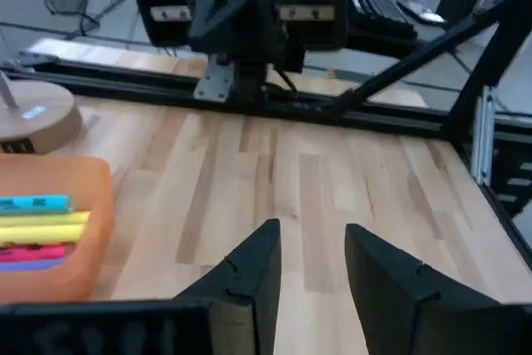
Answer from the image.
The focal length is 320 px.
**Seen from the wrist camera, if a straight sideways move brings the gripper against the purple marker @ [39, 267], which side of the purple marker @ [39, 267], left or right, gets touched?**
right

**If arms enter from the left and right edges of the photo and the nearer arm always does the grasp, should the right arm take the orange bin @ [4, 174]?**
no

